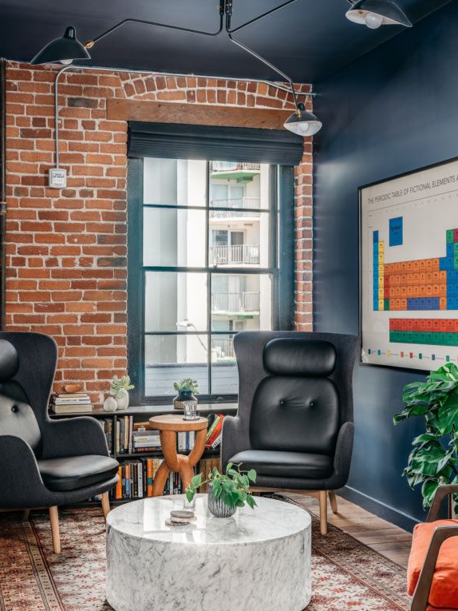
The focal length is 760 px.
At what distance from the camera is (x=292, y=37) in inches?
172

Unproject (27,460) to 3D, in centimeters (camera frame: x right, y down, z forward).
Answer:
(-98, 75, 369)

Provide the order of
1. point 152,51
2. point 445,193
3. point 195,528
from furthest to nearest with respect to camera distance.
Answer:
point 152,51
point 445,193
point 195,528

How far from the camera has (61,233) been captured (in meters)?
4.85

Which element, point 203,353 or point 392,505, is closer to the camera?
point 392,505

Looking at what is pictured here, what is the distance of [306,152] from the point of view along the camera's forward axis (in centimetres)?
540

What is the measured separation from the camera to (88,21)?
13.5 feet

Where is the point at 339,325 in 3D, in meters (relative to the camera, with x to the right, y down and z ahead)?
(0.72, 0.13, 5.01)

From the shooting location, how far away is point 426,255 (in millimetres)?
4035

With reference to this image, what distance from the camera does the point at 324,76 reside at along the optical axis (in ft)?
17.0

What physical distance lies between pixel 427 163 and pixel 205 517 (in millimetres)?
2154

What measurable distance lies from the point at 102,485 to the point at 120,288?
57.2 inches

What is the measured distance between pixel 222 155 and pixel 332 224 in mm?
886

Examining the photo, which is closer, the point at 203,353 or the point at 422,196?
the point at 422,196

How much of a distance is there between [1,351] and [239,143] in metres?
2.16

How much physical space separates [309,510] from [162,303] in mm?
1688

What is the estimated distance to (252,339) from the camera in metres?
4.61

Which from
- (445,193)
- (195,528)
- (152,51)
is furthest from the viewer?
(152,51)

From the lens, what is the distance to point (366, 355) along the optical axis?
15.2 ft

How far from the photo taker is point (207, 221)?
5.28 metres

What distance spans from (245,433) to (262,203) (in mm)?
1780

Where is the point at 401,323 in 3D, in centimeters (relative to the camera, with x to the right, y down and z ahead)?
(96, 10, 427)

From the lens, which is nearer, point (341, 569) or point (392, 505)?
point (341, 569)
